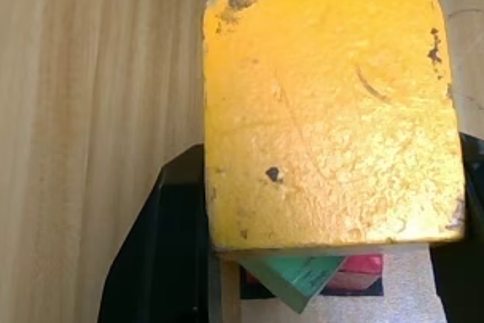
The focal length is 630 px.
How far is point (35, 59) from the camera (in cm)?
24.5
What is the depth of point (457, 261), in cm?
10.5
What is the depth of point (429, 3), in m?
0.111
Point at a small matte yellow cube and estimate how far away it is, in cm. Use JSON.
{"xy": [335, 140], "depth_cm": 10.3}
